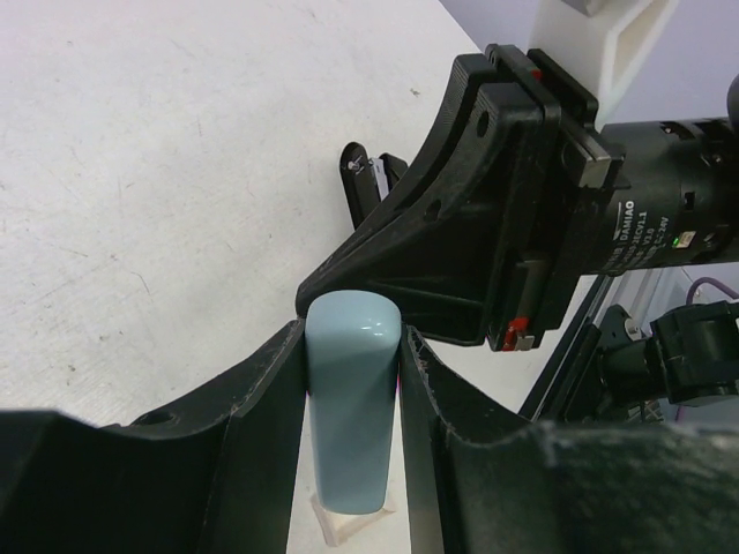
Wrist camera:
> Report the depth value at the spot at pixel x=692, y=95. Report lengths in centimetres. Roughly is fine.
About 55 centimetres
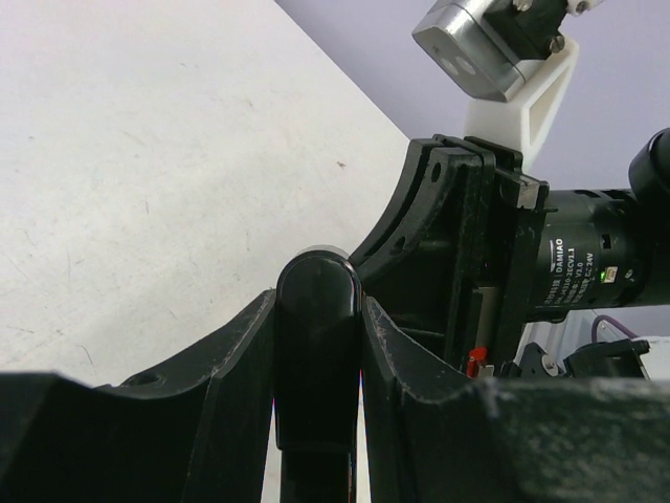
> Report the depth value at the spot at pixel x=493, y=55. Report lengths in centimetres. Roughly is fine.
About 15 centimetres
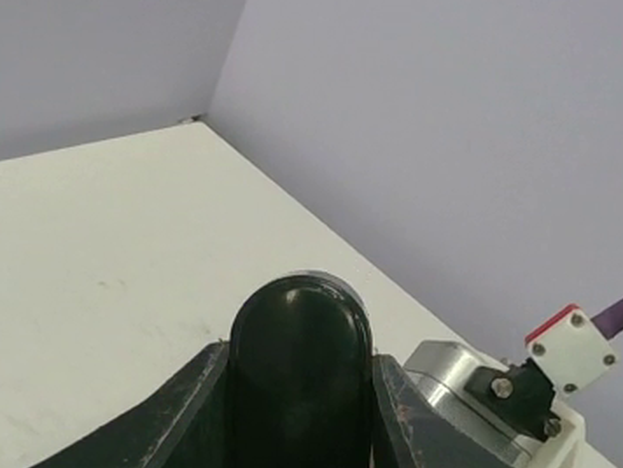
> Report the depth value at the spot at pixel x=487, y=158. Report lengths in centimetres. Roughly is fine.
About 68 centimetres
